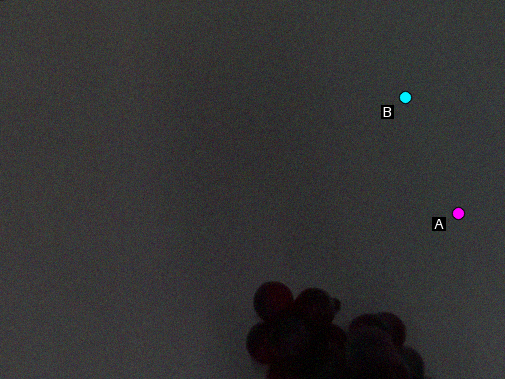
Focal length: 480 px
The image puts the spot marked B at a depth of 11.0in.
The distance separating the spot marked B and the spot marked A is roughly 2.9in.
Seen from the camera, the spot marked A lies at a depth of 9.9in.
